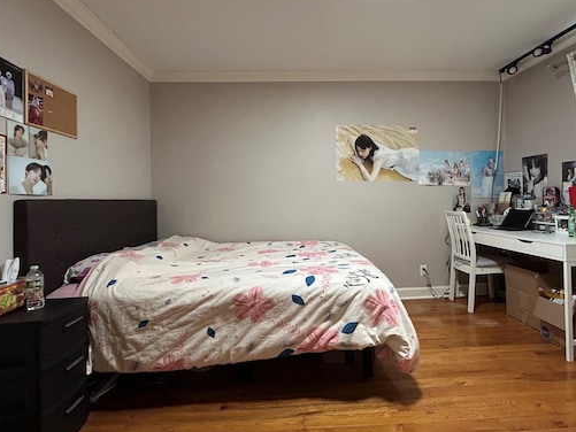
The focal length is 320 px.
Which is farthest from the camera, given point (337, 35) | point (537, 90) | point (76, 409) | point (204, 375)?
point (537, 90)

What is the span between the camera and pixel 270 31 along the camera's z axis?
244 cm

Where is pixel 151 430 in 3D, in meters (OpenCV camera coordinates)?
(-0.65, 1.01, 1.62)

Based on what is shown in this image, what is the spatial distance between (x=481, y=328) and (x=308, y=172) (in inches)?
81.8

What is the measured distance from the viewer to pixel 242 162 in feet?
11.0

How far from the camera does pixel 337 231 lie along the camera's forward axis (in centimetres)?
341

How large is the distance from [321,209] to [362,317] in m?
1.77

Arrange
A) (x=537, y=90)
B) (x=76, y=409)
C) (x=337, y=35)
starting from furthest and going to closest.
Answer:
(x=537, y=90)
(x=337, y=35)
(x=76, y=409)

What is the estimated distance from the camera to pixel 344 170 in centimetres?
336

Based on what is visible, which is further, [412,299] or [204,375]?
[412,299]

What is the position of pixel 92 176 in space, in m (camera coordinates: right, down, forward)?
(-1.42, -0.30, 2.37)

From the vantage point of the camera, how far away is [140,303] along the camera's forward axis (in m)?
1.73

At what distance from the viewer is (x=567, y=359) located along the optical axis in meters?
2.07

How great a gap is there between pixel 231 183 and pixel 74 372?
7.00ft

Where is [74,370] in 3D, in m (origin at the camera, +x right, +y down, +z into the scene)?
(-1.00, 0.72, 1.59)

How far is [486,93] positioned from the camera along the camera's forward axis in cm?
331

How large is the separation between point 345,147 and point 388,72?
897mm

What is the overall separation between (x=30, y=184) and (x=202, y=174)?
1.70 m

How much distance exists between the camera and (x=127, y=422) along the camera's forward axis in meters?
1.68

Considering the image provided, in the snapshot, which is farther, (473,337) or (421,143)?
(421,143)

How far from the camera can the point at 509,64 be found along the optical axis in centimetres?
305

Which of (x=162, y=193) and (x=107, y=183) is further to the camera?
(x=162, y=193)

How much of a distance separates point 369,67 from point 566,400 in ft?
9.64
